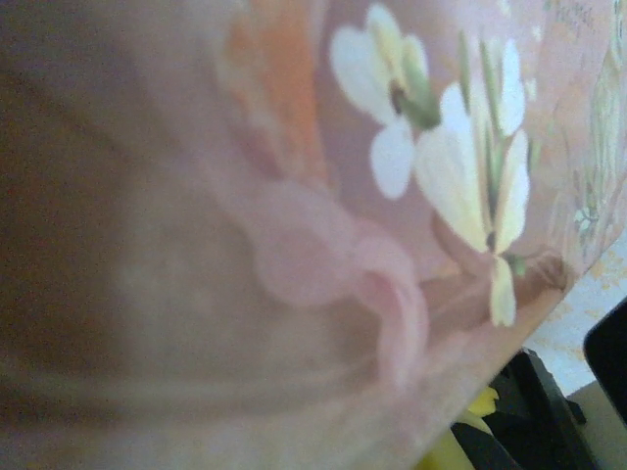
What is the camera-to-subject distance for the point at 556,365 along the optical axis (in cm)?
61.5

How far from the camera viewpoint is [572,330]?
58.6 centimetres

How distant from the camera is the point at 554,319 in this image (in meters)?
0.600

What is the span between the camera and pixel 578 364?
0.593 m
